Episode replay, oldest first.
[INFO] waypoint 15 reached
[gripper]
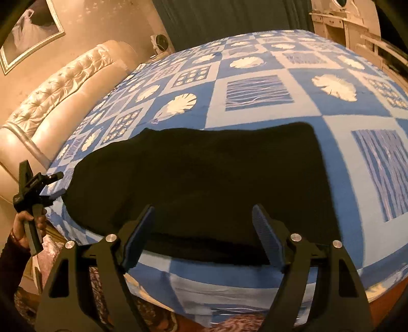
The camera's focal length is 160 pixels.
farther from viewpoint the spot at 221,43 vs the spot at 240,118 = the spot at 221,43
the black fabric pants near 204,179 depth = 8.0 in
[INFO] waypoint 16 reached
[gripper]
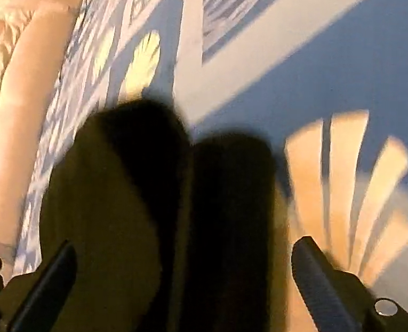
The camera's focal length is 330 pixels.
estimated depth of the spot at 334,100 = 5.2 in
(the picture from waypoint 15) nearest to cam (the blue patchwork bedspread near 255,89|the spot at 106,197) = the spot at 106,197
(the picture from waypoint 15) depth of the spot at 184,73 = 23.6 in
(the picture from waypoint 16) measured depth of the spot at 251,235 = 5.6 in
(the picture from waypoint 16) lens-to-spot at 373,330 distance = 2.7 in
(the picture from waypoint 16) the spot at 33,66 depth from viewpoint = 52.3 in
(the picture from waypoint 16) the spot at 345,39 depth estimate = 5.2 in
